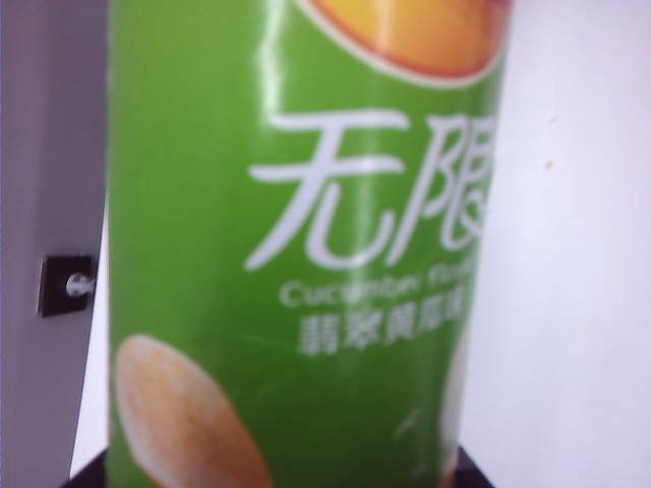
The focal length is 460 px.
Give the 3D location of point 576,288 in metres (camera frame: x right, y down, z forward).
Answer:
(0.115, 0.021, 0.221)

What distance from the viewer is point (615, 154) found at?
216mm

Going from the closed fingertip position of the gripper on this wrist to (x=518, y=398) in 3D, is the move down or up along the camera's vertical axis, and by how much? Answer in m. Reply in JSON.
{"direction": "down", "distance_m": 0.037}

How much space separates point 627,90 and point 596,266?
0.08 meters

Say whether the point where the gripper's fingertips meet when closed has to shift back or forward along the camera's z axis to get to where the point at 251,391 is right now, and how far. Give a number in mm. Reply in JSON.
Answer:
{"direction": "back", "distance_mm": 40}

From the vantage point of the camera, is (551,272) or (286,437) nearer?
(286,437)

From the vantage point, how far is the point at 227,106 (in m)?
0.05

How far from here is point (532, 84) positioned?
0.748 feet

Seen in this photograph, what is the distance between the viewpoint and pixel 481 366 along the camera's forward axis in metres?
0.23

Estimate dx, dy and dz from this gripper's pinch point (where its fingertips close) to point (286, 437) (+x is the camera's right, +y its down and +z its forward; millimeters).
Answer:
(3, -15, -39)

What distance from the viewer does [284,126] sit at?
0.05 metres

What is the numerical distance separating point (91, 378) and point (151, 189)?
29.6cm

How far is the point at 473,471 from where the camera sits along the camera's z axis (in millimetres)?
81

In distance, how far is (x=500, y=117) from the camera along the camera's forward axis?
0.23 metres

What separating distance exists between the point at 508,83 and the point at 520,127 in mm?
23

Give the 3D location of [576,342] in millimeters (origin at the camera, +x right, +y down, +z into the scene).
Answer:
(115, 46, 221)

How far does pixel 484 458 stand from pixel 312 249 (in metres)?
0.22

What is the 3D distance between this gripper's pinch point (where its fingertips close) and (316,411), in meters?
0.04

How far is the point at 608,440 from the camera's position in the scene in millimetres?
217

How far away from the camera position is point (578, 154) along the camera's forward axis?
221 mm

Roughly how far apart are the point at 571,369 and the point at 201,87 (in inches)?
8.91

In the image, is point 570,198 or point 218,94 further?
point 570,198

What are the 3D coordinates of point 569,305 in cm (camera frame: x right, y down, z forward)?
(11.2, 2.9, 22.2)

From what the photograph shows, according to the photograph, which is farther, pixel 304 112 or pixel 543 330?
pixel 543 330
